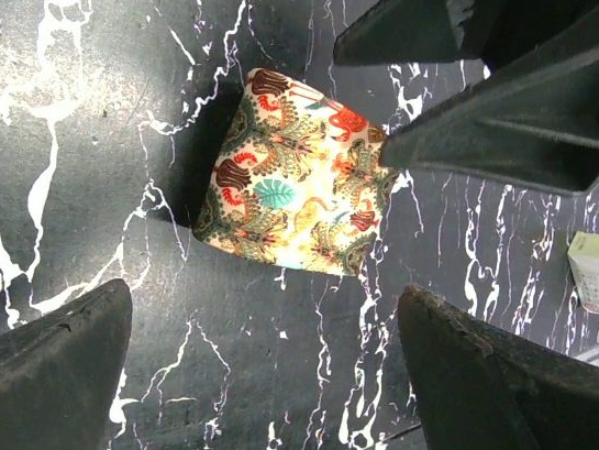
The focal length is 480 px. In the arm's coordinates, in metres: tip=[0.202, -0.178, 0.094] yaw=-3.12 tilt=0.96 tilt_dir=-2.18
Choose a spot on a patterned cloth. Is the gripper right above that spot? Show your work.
Patterned cloth: pixel (300, 187)
Where the gripper would land: (146, 254)
Offset right in the picture ≈ 0.042 m
Offset up in the picture ≈ 0.031 m
Picture right, in the arm's axes = (cos(yaw), sin(yaw)) = (cos(-3.12), sin(-3.12)) = (-1.000, -0.022)
Picture up, in the arm's axes = (-sin(yaw), cos(yaw)) = (0.022, -1.000)
Move = offset right × picture right + offset up × picture up = 0.042 × (-1.000, -0.022) + 0.031 × (0.022, -1.000) = (-0.041, -0.032) m
Target = tip + move = (0.202, -0.178) + (-0.041, -0.032) = (0.161, -0.210) m
Distance to move = √((-0.041)² + (-0.032)²) = 0.052 m
Lined up (within 0.02 m)? 0.052 ≥ 0.02, so no
